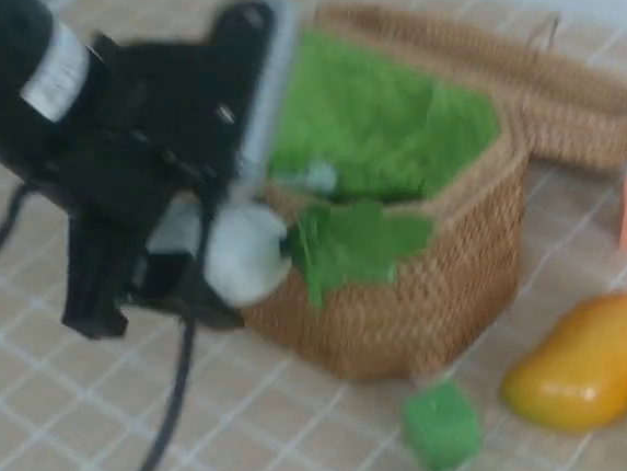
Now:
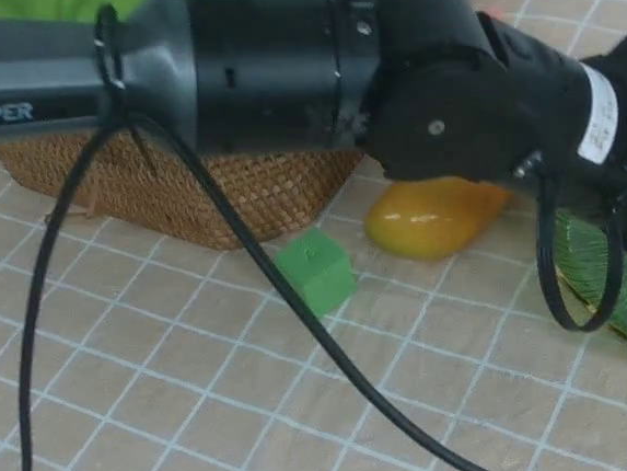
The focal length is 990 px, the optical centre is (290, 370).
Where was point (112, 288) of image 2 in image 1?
[227, 403]
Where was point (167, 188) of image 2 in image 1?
[302, 315]
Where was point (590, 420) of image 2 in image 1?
out of view
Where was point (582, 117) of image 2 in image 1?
moved
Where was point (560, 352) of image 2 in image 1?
out of view
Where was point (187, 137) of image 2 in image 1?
moved
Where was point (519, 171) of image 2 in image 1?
moved
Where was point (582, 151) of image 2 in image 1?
moved
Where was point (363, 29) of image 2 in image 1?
moved
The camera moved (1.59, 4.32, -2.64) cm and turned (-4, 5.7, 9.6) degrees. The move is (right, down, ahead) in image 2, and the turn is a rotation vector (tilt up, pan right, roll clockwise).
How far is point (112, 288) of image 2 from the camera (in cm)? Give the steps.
Match in image 1: (227, 403)
Lens distortion: small
With the camera's turn undone = (227, 403) rotated by (4, -5.7, -9.6) degrees = (128, 353)
Shift in y = 353 - 288 = 65 px
Pixels from centre = 353 - 370 = -17 px
Depth = (focal length · move down - pixels from centre · move ahead) / shift = (990 · 4.32 - (-17) · (-2.64)) / 65 = (4276.8 - 44.88) / 65 = 4231.92 / 65 = 65.1 cm
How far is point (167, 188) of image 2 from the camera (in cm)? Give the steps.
Match in image 1: (302, 315)
Lens distortion: small
With the camera's turn undone = (302, 315) rotated by (4, -5.7, -9.6) degrees = (188, 252)
Shift in y = 252 - 188 = 64 px
Pixels from centre = 252 - 370 = -118 px
Depth = (focal length · move down - pixels from centre · move ahead) / shift = (990 · 4.32 - (-118) · (-2.64)) / 64 = (4276.8 - 311.52) / 64 = 3965.28 / 64 = 62.0 cm
